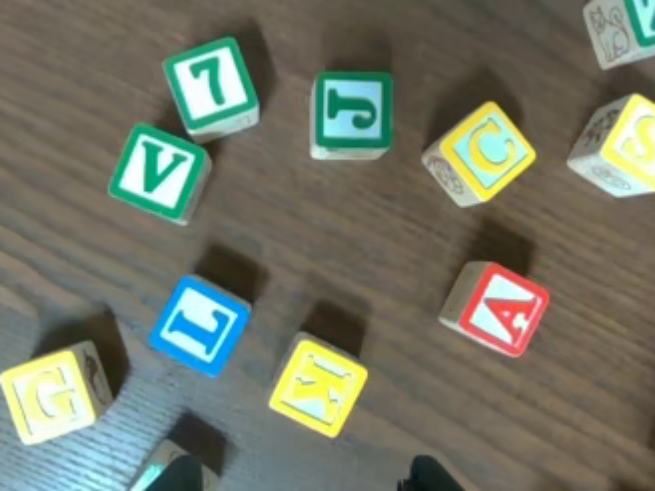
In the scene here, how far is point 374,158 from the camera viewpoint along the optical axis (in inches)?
11.23

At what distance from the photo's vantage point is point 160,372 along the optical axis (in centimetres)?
27.6

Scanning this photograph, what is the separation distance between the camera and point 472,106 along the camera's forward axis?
11.48 inches

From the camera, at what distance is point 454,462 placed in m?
0.287

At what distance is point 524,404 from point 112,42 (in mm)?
240

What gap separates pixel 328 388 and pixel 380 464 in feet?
0.185

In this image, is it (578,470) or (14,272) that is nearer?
(14,272)

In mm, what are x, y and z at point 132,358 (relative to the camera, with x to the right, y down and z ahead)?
(-84, 49, 275)

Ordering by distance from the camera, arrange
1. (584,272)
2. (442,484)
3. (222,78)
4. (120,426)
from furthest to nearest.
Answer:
1. (584,272)
2. (120,426)
3. (222,78)
4. (442,484)

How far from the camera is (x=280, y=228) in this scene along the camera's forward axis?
282 mm

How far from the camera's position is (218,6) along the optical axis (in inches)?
11.11

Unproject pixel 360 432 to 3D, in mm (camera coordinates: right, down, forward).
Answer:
(14, 82, 283)

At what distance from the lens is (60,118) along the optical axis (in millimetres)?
274

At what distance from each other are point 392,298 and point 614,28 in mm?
147

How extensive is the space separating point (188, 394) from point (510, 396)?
0.142m

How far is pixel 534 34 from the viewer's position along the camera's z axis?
0.295m

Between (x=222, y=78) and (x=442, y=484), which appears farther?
(x=222, y=78)

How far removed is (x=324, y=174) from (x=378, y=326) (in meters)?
0.070

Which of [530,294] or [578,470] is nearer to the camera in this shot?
[530,294]

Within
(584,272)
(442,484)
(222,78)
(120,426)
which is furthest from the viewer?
(584,272)

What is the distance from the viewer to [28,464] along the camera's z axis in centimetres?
26.9

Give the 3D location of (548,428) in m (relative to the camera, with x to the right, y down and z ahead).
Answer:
(0.098, 0.082, 0.292)

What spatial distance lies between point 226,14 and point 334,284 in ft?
0.414
